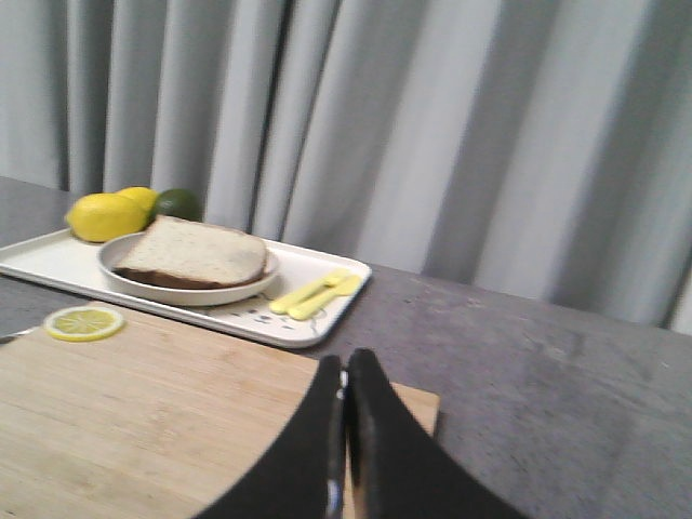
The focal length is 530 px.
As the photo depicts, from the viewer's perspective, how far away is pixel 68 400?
0.353 metres

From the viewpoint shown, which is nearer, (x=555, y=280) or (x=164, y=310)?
(x=164, y=310)

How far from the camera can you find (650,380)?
55.3cm

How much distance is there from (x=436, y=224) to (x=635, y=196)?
25.9 cm

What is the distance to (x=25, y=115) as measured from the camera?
2.849 ft

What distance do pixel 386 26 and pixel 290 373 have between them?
509mm

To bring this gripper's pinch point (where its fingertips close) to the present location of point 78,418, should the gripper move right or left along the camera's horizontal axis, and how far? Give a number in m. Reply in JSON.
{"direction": "left", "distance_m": 0.169}

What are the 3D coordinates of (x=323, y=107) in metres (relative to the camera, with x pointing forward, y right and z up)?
(0.739, -0.026, 0.194)

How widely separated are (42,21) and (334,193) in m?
0.518

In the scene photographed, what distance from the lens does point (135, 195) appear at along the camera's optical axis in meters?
0.717

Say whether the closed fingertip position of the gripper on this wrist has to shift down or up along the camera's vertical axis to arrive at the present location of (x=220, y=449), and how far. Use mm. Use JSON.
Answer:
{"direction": "down", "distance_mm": 92}

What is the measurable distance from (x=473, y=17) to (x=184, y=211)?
44.9 cm

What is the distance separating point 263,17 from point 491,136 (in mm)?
350

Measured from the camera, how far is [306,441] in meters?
0.079

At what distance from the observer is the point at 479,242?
0.782 m

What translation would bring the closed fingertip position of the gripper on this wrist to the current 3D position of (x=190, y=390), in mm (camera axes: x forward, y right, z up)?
(268, -112, -71)

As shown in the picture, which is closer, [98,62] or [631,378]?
[631,378]

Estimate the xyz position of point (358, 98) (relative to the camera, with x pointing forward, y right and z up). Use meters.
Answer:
(0.749, 0.022, 0.208)

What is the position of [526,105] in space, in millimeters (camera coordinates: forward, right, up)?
(717, 246, 190)

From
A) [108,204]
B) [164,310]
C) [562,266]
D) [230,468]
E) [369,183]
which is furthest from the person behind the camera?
[369,183]

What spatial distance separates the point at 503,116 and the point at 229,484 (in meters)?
0.598

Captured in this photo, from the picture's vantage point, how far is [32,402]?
0.346 meters

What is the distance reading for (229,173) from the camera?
2.614ft

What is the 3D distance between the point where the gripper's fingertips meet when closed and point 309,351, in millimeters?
389

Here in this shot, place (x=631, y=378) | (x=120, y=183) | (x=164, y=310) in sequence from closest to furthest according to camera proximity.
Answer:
(x=164, y=310), (x=631, y=378), (x=120, y=183)

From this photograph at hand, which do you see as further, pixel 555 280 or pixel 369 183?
pixel 369 183

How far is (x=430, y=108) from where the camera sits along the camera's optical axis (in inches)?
28.75
